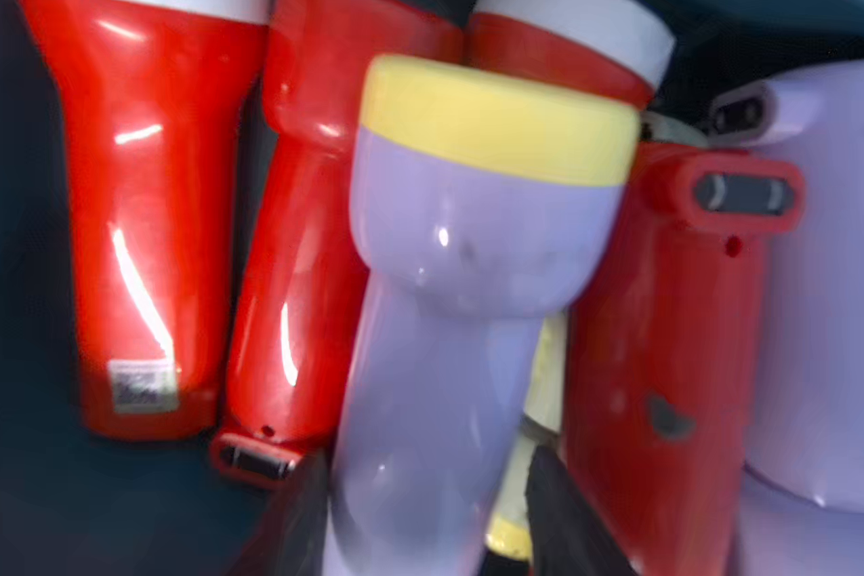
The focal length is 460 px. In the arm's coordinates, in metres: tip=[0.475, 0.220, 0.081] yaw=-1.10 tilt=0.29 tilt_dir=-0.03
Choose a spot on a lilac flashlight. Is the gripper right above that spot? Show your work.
Lilac flashlight: at (467, 261)
Where the gripper would land: (414, 492)
Offset right in the image ≈ 0.006 m
Offset up in the image ≈ 0.050 m
Image right, in the arm's axes = (cos(yaw), sin(yaw)) = (cos(-1.10), sin(-1.10)) = (0.454, -0.891)
Image up, in the arm's axes = (-sin(yaw), cos(yaw)) = (0.891, 0.454)
Move = offset right × image right + offset up × image up = 0.006 × (0.454, -0.891) + 0.050 × (0.891, 0.454) = (0.047, 0.017) m
Goal = tip + move = (0.475, 0.220) + (0.047, 0.017) = (0.522, 0.237) m
Distance to move = √(0.047² + 0.017²) = 0.050 m
Lined up (within 0.02 m)? 0.050 ≥ 0.02, so no
